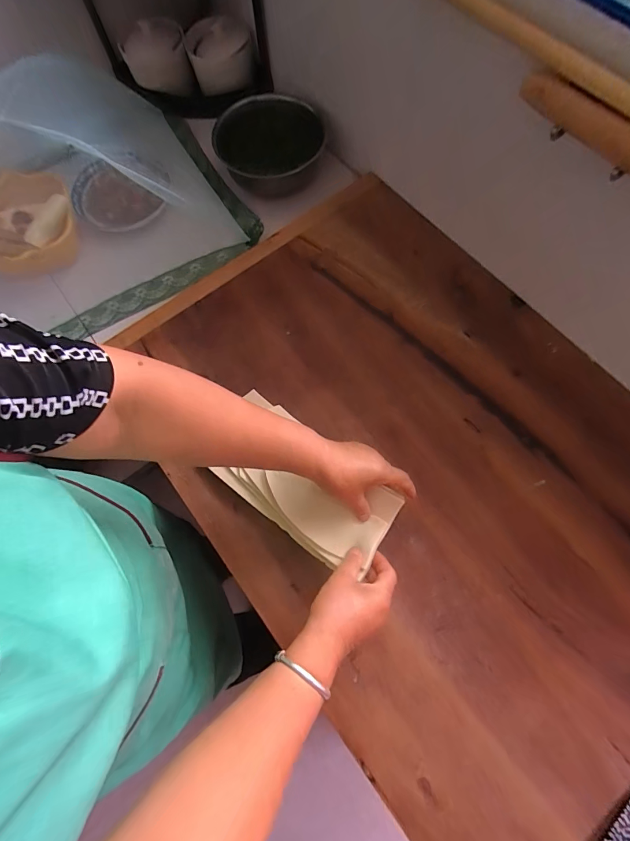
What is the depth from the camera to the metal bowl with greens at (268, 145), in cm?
70.9
